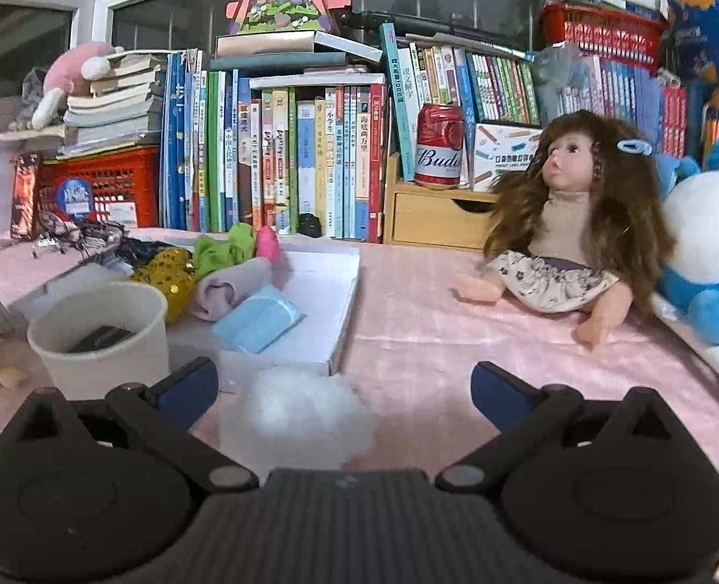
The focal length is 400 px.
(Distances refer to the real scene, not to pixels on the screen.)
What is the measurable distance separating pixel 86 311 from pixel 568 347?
1.186 feet

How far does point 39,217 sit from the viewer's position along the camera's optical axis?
0.54 m

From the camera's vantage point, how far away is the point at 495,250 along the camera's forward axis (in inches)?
17.13

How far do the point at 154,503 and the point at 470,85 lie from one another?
0.62 metres

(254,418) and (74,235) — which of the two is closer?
(254,418)

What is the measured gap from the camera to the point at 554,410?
0.253 ft

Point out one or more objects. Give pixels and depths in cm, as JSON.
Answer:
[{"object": "floral skirt", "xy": [555, 285], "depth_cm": 37.4}, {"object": "rolled lilac cloth", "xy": [230, 291], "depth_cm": 31.6}, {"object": "folded light-blue cloth", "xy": [259, 326], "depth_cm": 30.3}, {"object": "gold sequinned pouch", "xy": [168, 267], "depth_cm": 33.6}]

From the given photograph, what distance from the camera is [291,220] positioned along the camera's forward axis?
61.8 centimetres

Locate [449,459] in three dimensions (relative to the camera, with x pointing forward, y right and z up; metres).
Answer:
(0.213, 0.052, -0.097)

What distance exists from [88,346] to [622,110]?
2.265ft

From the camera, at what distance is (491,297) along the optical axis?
0.38 metres

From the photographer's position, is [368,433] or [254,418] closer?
[254,418]

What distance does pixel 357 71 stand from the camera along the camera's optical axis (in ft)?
1.68

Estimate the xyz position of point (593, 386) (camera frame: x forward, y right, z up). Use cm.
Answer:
(26.6, 18.0, -7.6)

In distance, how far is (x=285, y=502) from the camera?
52 millimetres

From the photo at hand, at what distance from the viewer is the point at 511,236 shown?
16.44 inches

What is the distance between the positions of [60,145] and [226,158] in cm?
32.4

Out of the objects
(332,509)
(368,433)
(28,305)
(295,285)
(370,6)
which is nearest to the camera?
(332,509)
